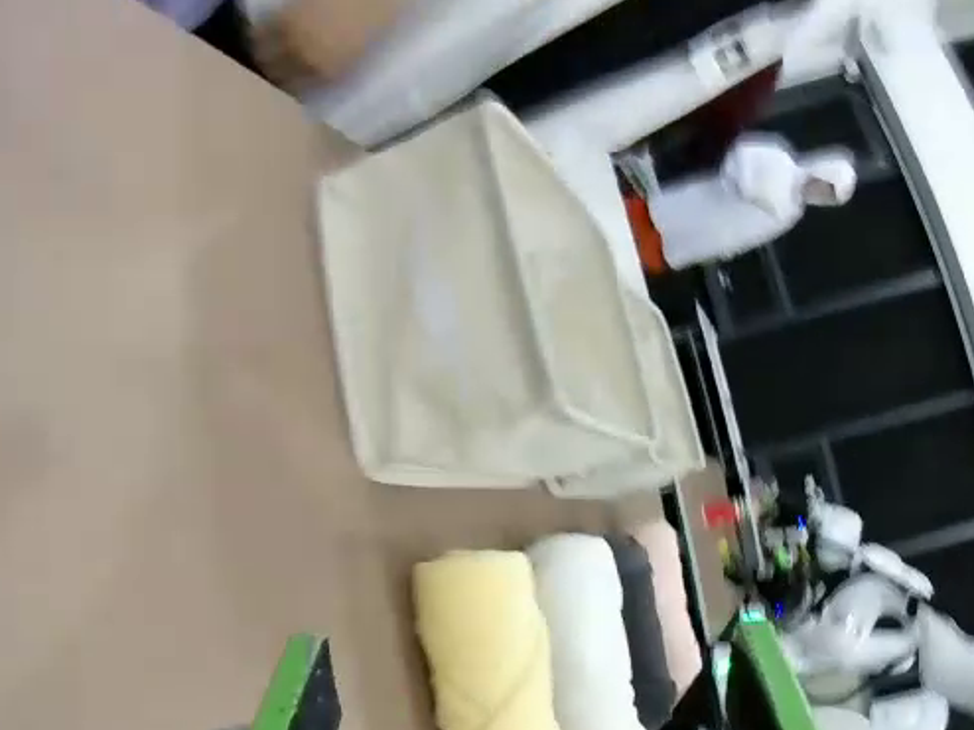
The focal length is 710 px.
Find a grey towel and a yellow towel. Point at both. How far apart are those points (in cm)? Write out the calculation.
Grey towel: at (651, 681), depth ≈ 69.6 cm
Yellow towel: at (480, 624), depth ≈ 41.7 cm
Gap across the image ≈ 20.7 cm
Depth gap = 69.6 - 41.7 = 27.9 cm
Distance = √(gap across the image² + depth gap²) = √(20.7² + 27.9²) = 34.7 cm
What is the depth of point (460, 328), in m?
0.413
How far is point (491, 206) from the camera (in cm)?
40.5
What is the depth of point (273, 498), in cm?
35.3
